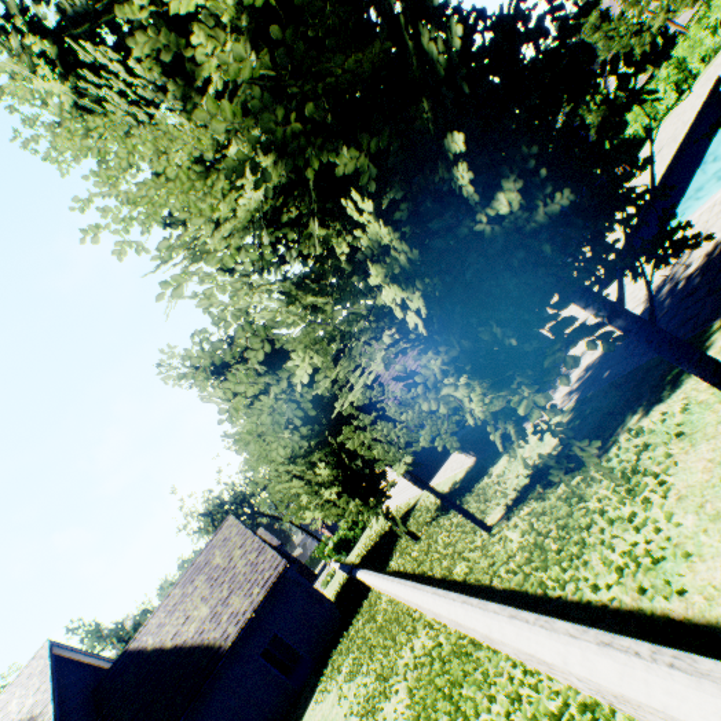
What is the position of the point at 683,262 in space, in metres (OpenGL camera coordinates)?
(6.57, 1.97, -9.41)

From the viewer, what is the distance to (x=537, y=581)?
20.2 ft

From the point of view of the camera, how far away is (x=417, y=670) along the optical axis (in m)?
7.98

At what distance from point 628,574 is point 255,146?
5387 millimetres

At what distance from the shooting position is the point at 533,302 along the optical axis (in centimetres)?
278

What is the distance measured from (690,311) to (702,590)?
17.6ft

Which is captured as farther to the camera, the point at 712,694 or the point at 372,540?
the point at 372,540

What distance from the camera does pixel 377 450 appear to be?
3.48 meters

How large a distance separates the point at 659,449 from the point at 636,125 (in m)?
31.7

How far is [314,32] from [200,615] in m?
23.5

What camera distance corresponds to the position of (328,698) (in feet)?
41.2

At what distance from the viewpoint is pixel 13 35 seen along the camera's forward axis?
3.63 meters

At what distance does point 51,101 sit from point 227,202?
95.6 inches

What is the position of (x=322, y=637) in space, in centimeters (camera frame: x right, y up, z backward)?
(-165, -1203, -1821)

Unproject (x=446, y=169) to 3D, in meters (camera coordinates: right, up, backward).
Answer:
(0.46, 1.01, -2.46)

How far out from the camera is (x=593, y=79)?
249cm

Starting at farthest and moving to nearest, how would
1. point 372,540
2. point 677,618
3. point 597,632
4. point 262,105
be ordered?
point 372,540, point 677,618, point 597,632, point 262,105

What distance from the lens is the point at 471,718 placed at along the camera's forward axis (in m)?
5.34

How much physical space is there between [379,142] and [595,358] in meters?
9.87

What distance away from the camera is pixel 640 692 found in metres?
2.64

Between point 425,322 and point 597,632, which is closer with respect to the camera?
point 425,322

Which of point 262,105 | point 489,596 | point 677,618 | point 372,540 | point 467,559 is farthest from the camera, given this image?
point 372,540

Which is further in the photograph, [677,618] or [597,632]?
[677,618]
